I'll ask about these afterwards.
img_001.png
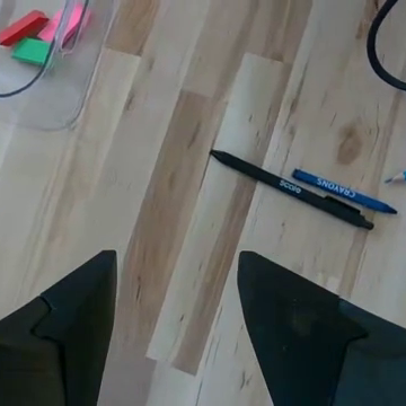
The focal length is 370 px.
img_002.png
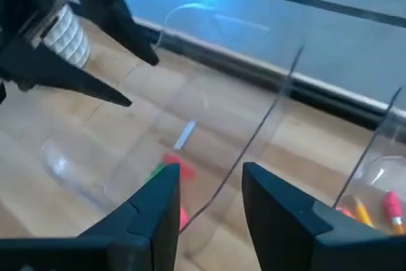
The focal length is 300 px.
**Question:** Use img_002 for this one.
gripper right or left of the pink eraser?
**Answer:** Left

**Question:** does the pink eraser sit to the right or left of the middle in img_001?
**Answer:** Left

